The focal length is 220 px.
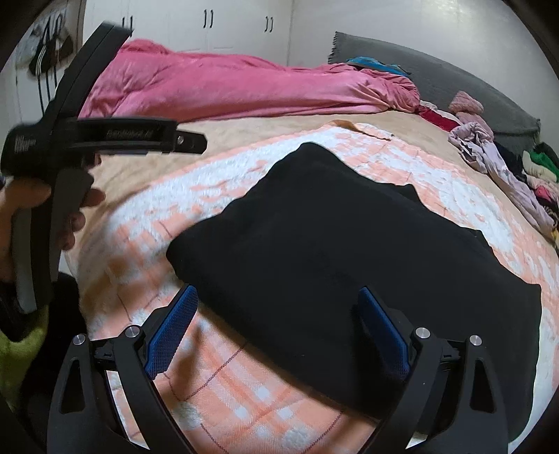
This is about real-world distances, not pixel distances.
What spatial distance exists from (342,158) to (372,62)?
5.804 ft

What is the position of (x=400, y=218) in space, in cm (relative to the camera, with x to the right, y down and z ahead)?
(12.0, -1.1, 18.5)

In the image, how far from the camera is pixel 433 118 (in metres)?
1.070

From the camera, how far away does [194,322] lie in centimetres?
13.0

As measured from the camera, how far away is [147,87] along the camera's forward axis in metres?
0.407

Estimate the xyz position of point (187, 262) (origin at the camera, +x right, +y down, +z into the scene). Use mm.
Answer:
(-62, 22, 137)

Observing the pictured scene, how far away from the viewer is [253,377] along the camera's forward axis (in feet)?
0.353

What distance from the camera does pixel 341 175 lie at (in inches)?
8.56

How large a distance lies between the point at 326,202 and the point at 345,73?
0.789 meters

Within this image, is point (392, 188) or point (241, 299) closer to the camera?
point (241, 299)

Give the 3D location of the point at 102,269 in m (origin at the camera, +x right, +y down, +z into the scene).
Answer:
(-0.170, 0.039, 0.153)

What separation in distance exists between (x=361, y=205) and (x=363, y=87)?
789 mm

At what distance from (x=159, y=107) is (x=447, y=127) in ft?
5.325

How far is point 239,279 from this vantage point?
0.132 meters

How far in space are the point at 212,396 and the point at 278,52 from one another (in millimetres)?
2985

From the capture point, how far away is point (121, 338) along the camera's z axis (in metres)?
0.059

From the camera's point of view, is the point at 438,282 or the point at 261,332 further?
the point at 438,282

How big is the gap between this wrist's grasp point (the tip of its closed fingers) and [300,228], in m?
0.053

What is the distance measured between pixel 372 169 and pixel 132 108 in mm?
559

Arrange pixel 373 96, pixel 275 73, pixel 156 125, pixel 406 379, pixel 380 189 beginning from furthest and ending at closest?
1. pixel 373 96
2. pixel 275 73
3. pixel 380 189
4. pixel 156 125
5. pixel 406 379

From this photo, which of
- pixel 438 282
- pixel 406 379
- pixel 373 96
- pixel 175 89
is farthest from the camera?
pixel 373 96

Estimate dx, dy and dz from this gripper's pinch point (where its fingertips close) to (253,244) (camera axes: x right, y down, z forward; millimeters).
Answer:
(-18, -26, 21)

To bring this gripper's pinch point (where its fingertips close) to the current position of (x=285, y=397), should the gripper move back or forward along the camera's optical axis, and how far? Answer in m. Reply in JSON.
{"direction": "back", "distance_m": 0.030}

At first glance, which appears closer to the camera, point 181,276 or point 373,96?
point 181,276

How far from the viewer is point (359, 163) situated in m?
0.318

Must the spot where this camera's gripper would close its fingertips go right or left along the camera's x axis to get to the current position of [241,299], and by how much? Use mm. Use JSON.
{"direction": "left", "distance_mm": 23}

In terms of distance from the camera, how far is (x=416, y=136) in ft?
1.976
